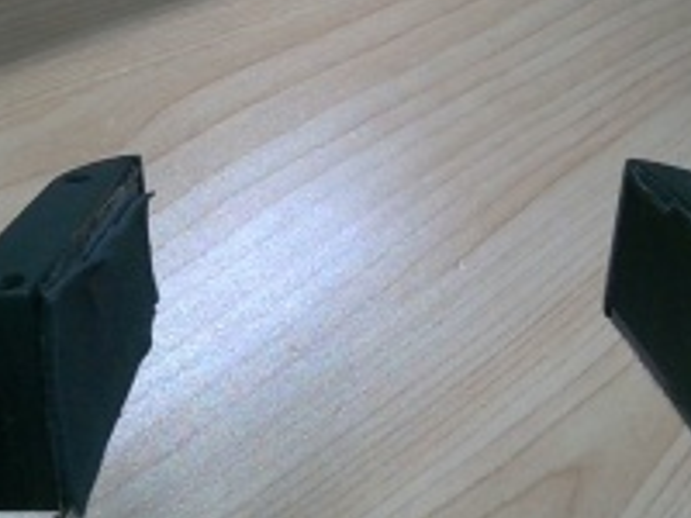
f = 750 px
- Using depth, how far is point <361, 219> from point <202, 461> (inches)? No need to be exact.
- It comes to 3 inches.
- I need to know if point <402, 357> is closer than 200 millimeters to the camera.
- yes
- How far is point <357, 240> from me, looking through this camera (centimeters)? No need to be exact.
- Close to 19 centimeters.
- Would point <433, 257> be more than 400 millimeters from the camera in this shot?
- no
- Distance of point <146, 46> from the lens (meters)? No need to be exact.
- The depth is 0.19 meters.
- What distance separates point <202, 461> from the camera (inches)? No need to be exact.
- About 6 inches.
